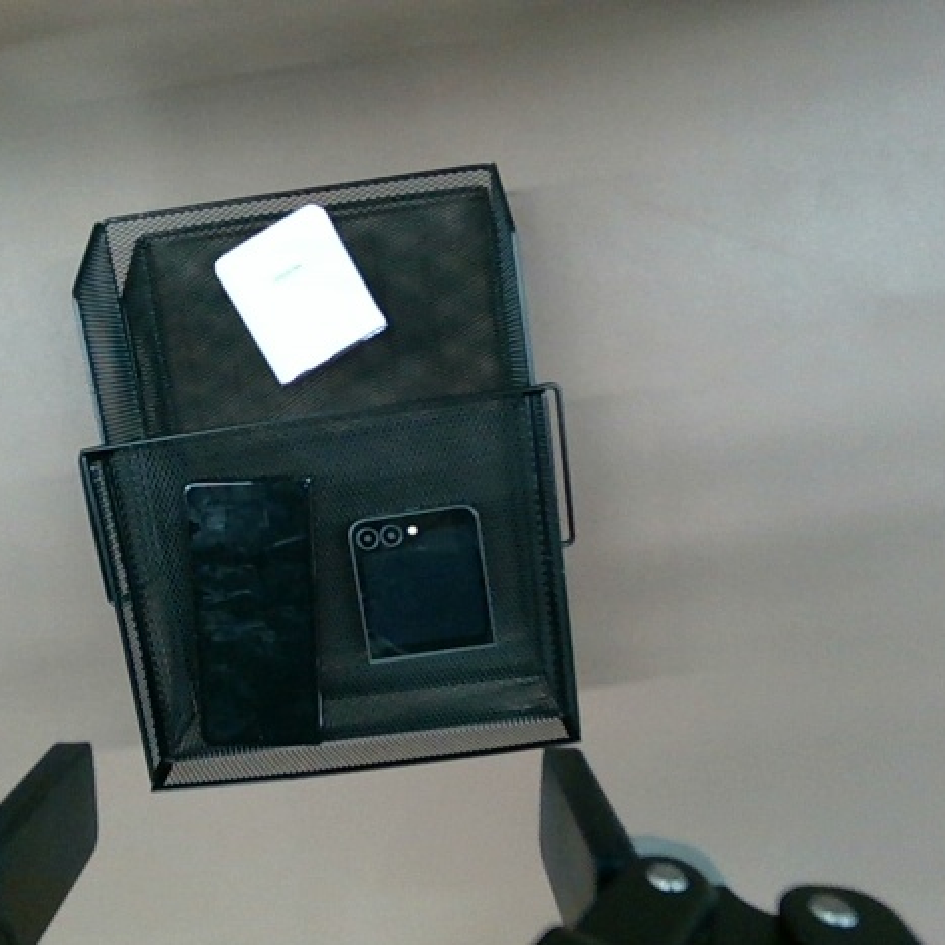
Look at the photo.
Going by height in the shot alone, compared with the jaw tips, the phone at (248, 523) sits higher.
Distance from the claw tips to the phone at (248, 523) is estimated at 11 inches.
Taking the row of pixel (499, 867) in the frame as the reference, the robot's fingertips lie above it.
